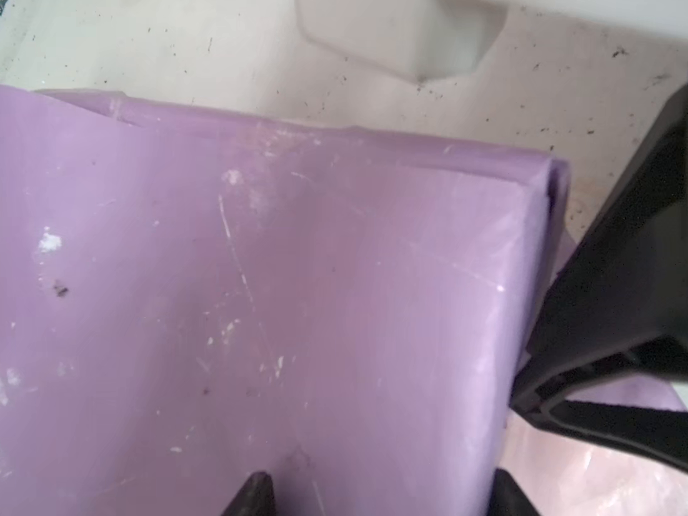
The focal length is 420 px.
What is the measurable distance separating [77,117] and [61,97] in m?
0.01

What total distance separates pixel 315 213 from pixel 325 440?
0.154ft

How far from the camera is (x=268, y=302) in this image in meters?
0.10

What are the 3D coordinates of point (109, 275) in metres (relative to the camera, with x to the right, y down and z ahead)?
(-0.067, 0.005, 0.128)

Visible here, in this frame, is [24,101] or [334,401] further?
[24,101]

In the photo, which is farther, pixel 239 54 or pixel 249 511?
pixel 239 54

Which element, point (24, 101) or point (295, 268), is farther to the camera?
point (24, 101)

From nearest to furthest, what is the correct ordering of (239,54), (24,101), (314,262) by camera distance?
(314,262), (24,101), (239,54)

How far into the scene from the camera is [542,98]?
154mm

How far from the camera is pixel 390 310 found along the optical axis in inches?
3.41

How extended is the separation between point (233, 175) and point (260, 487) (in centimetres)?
7.0

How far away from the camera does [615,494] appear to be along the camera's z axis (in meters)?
0.12

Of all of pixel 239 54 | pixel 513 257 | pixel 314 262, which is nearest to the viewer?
pixel 513 257

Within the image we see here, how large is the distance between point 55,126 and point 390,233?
0.12 meters

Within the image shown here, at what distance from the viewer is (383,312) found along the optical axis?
8.7cm

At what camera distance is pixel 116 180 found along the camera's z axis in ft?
0.43

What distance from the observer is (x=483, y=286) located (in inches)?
3.08

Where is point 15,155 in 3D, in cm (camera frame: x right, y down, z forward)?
(-10.4, -3.1, 14.5)

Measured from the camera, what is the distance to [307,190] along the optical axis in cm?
10.1

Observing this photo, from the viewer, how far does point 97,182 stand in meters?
0.13

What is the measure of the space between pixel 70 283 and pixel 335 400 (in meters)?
0.09

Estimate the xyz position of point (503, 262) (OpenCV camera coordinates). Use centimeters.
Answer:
(3.0, 0.1, 7.7)

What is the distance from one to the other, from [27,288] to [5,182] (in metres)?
0.04
